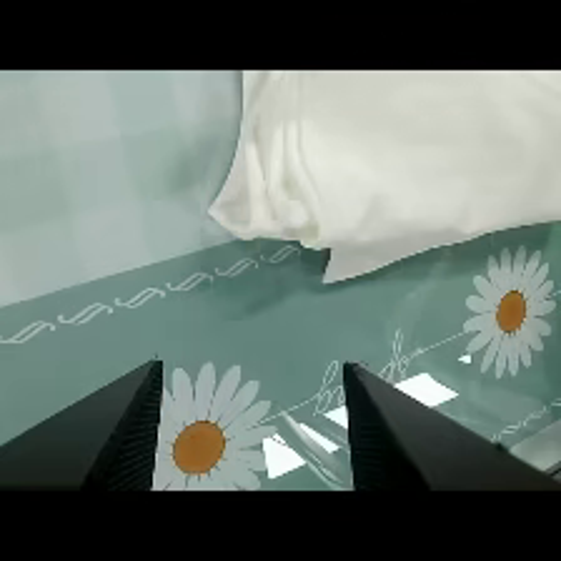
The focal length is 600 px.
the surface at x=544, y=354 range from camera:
54.9 cm.
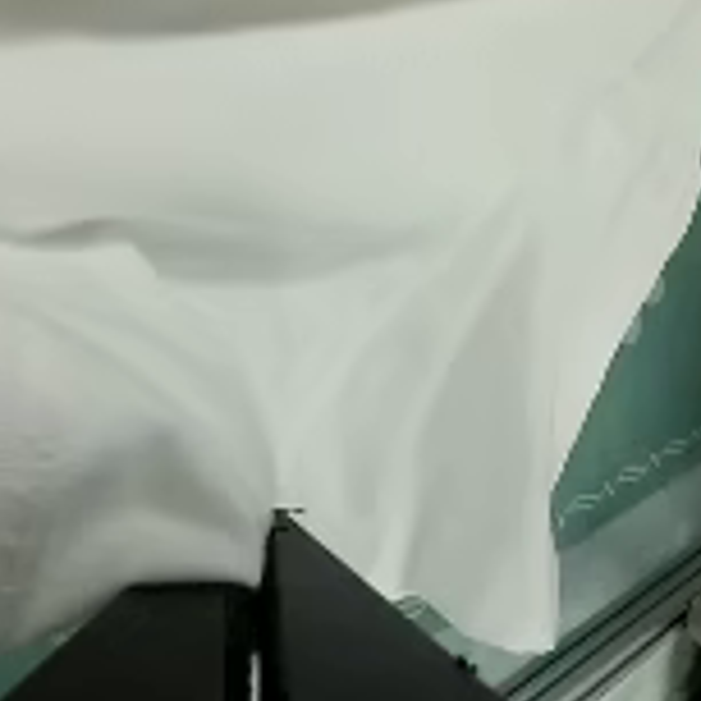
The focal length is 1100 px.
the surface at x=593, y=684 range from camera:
45.4 cm.
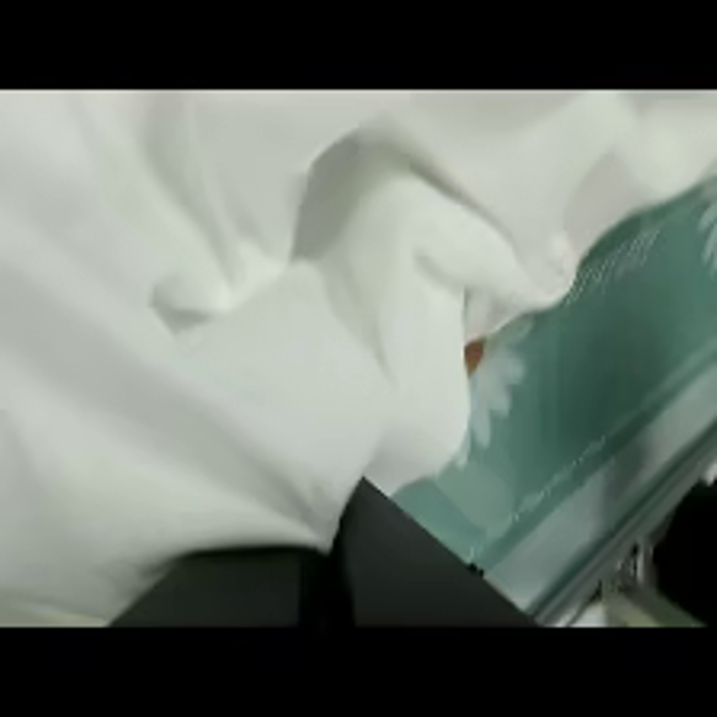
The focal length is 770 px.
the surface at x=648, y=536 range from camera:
51.2 cm.
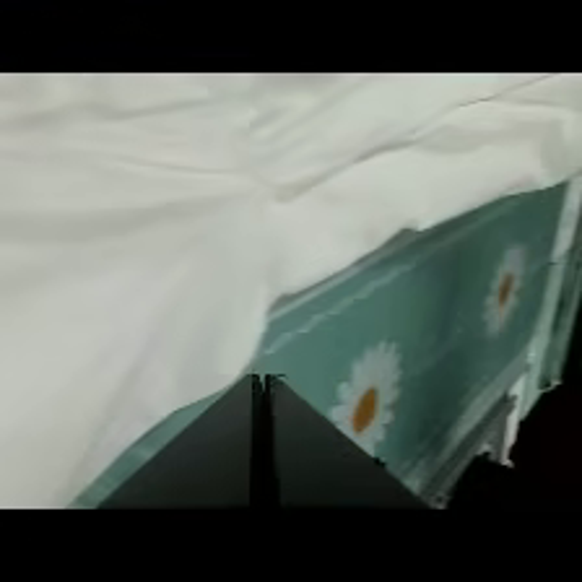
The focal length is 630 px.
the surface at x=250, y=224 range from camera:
32.1 cm.
